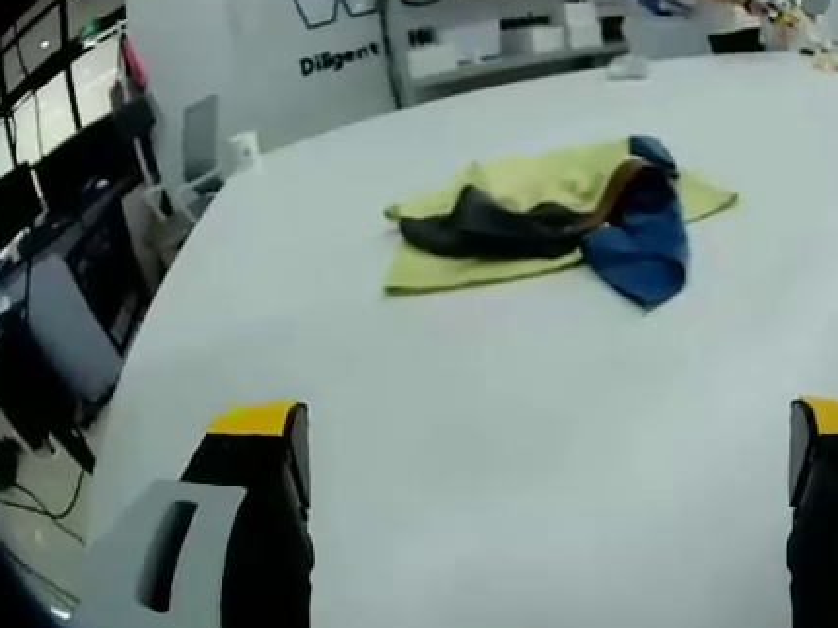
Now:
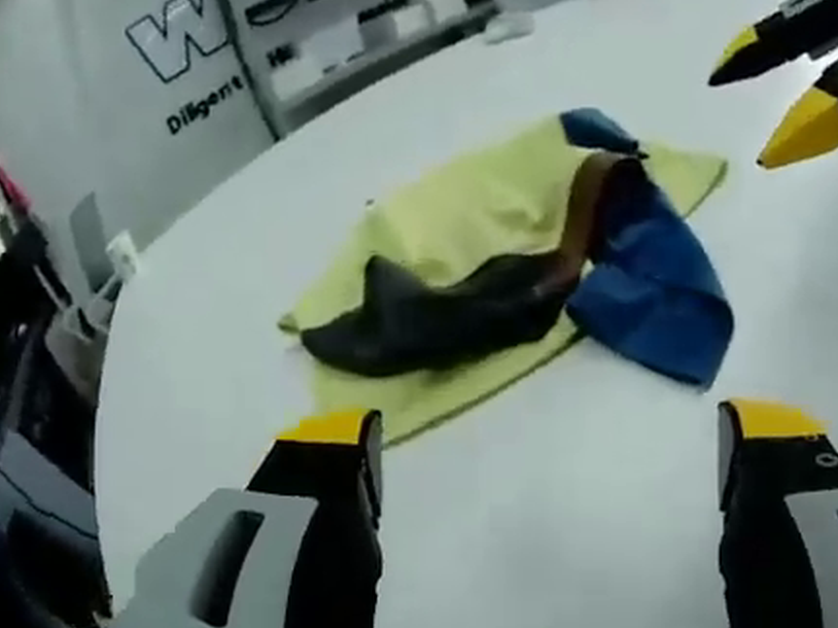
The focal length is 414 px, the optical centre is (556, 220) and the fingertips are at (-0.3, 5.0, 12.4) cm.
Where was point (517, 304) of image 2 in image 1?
[552, 232]
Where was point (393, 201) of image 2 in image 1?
[492, 162]
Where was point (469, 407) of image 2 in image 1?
[499, 281]
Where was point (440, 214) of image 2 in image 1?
[523, 175]
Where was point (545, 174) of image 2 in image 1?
[598, 165]
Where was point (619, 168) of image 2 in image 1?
[644, 172]
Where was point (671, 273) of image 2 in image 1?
[658, 245]
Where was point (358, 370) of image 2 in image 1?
[433, 250]
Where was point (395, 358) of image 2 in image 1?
[463, 244]
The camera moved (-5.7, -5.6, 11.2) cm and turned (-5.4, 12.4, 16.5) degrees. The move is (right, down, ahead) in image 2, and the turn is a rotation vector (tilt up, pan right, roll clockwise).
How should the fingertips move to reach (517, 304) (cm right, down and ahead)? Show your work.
In image 1: (552, 232)
Lens distortion: small
Without the rotation = (552, 232) rotated by (5.4, -12.4, -16.5) degrees = (460, 207)
Shift in y = 207 − 304 = -97 px
Pixels from centre = 207 − 220 = -13 px
Depth = (focal length × move down − pixels from centre × move ahead) ÷ shift = (414 × (-5.6) − (-13) × 11.2) ÷ (-97) = (-2318.4 − (-145.6)) ÷ (-97) = -2172.8 ÷ (-97) = 22.4 cm
Right of the camera = (x − centre x) × depth ÷ focal length = (517 − 556) × 22.4 ÷ 414 = -2.1 cm
Down from the camera = (y − centre y) × depth ÷ focal length = (304 − 220) × 22.4 ÷ 414 = 4.5 cm
From the fingertips = (right, down, depth) − fingertips = (-2.1, 4.5, 22.4) − (-0.3, 5.0, 12.4) = (-1.8, -0.5, 10.0) cm
Between the fingers? no
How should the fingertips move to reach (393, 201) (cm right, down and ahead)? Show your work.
In image 1: (492, 162)
Lens distortion: small
Without the rotation = (492, 162) rotated by (5.4, -12.4, -16.5) degrees = (374, 153)
Shift in y = 153 − 201 = -48 px
Pixels from centre = 153 − 220 = -67 px
Depth = (focal length × move down − pixels from centre × move ahead) ÷ shift = (414 × (-5.6) − (-67) × 11.2) ÷ (-48) = (-2318.4 − (-750.4)) ÷ (-48) = -1568 ÷ (-48) = 32.7 cm
Right of the camera ≈ -13.6 cm
Down from the camera ≈ -1.6 cm
From the fingertips = (right, down, depth) − fingertips = (-13.6, -1.6, 32.7) − (-0.3, 5.0, 12.4) = (-13.3, -6.6, 20.3) cm
Between the fingers? no
